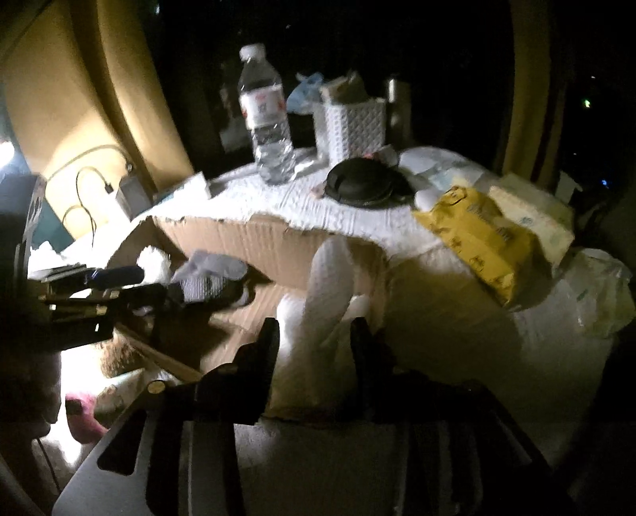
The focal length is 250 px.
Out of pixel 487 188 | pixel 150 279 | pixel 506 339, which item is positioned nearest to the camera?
pixel 506 339

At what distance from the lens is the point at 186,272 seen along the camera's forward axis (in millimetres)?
220

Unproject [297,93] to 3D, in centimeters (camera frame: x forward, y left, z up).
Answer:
(37.0, 3.3, 30.2)

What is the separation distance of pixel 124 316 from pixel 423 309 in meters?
0.306

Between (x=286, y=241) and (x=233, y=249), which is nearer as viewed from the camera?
(x=286, y=241)

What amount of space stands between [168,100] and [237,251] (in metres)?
0.335

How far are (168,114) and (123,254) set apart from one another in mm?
243

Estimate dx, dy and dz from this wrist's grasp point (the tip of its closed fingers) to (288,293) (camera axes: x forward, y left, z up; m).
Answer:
(0.099, 0.027, 0.005)

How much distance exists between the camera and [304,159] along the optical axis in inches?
16.86

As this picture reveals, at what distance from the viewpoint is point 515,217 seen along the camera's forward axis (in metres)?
0.207

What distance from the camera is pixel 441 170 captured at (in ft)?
0.980

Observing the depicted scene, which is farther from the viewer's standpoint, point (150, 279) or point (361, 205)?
point (361, 205)

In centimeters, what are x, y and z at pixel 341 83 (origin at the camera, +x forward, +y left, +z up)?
(29.3, -3.8, 26.1)

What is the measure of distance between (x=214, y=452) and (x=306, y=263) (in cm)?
16.9

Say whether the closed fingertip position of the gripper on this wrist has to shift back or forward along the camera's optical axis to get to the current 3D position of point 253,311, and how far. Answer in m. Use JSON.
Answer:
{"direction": "forward", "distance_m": 0.089}

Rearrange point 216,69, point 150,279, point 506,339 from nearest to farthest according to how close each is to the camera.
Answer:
point 506,339
point 150,279
point 216,69

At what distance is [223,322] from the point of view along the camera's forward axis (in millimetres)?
212

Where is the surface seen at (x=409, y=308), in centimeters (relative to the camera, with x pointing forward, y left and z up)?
(20.8, -8.5, -4.4)

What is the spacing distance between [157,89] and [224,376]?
1.322 feet

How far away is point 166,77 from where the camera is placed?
0.269m

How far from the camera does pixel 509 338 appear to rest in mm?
168

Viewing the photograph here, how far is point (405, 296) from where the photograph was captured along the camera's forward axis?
0.217m

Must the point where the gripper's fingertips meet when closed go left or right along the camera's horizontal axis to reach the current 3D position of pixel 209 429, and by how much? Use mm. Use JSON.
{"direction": "left", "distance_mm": 30}

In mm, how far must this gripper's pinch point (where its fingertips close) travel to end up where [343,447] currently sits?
99

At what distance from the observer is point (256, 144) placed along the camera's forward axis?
33.0cm

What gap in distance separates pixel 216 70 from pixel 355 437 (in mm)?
571
